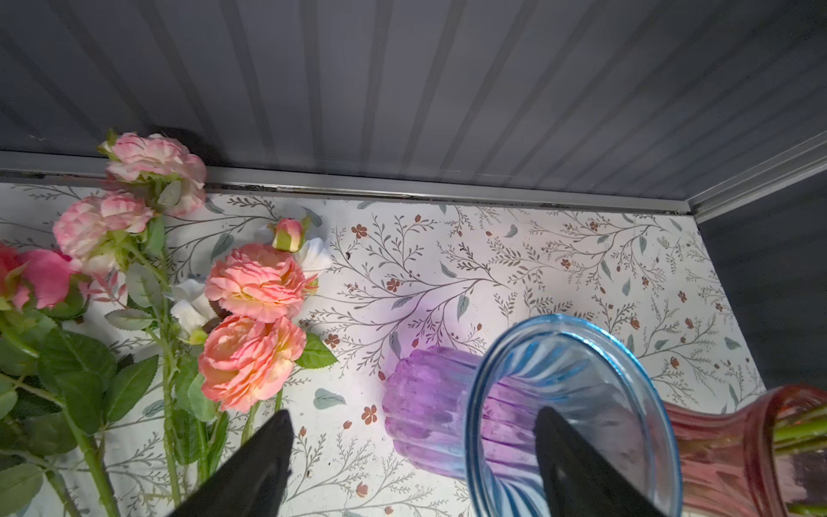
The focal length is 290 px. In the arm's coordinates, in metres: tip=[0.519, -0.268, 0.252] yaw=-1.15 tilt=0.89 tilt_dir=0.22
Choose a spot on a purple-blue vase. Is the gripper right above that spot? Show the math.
Purple-blue vase: pixel (463, 447)
Spot straight below the gripper: (357, 402)
Error right in the picture ≈ 0.025 m
Error up in the picture ≈ -0.009 m
Picture right, in the arm's axes = (cos(yaw), sin(yaw)) = (cos(-1.15), sin(-1.15)) = (0.408, -0.913)
Picture up, in the arm's axes = (-sin(yaw), cos(yaw)) = (0.913, 0.408)
Move = error right × picture right + error up × picture up = 0.025 × (0.408, -0.913) + (-0.009) × (0.913, 0.408) = (0.002, -0.026) m
Goal = tip + move = (0.519, -0.268) + (0.002, -0.026) = (0.521, -0.294) m
Length of the move = √(0.002² + (-0.026)²) = 0.026 m
Lined up (within 0.02 m)? 0.026 ≥ 0.02, so no
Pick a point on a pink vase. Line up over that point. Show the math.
Pink vase: pixel (736, 481)
Spot straight below the gripper: (357, 402)
Error right in the picture ≈ 0.190 m
Error up in the picture ≈ -0.033 m
Picture right, in the arm's axes = (cos(yaw), sin(yaw)) = (cos(-1.15), sin(-1.15)) = (0.408, -0.913)
Picture up, in the arm's axes = (-sin(yaw), cos(yaw)) = (0.913, 0.408)
Move = error right × picture right + error up × picture up = 0.190 × (0.408, -0.913) + (-0.033) × (0.913, 0.408) = (0.047, -0.187) m
Goal = tip + move = (0.519, -0.268) + (0.047, -0.187) = (0.566, -0.455) m
Length of the move = √(0.047² + (-0.187)²) = 0.193 m
Lined up to begin with (within 0.02 m)? 0.193 ≥ 0.02, so no
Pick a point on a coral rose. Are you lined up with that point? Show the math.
Coral rose: pixel (251, 354)
Spot straight below the gripper: (357, 402)
Error right in the picture ≈ -0.087 m
Error up in the picture ≈ 0.035 m
Picture right, in the arm's axes = (cos(yaw), sin(yaw)) = (cos(-1.15), sin(-1.15)) = (0.408, -0.913)
Picture up, in the arm's axes = (-sin(yaw), cos(yaw)) = (0.913, 0.408)
Move = error right × picture right + error up × picture up = -0.087 × (0.408, -0.913) + 0.035 × (0.913, 0.408) = (-0.004, 0.094) m
Goal = tip + move = (0.519, -0.268) + (-0.004, 0.094) = (0.515, -0.174) m
Length of the move = √((-0.004)² + 0.094²) = 0.094 m
Lined up (within 0.02 m)? 0.094 ≥ 0.02, so no
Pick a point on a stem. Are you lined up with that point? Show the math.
Stem: pixel (84, 440)
Spot straight below the gripper: (357, 402)
Error right in the picture ≈ -0.208 m
Error up in the picture ≈ -0.021 m
Picture right, in the arm's axes = (cos(yaw), sin(yaw)) = (cos(-1.15), sin(-1.15)) = (0.408, -0.913)
Picture up, in the arm's axes = (-sin(yaw), cos(yaw)) = (0.913, 0.408)
Move = error right × picture right + error up × picture up = -0.208 × (0.408, -0.913) + (-0.021) × (0.913, 0.408) = (-0.104, 0.181) m
Goal = tip + move = (0.519, -0.268) + (-0.104, 0.181) = (0.415, -0.087) m
Length of the move = √((-0.104)² + 0.181²) = 0.209 m
Lined up (within 0.02 m)? 0.209 ≥ 0.02, so no
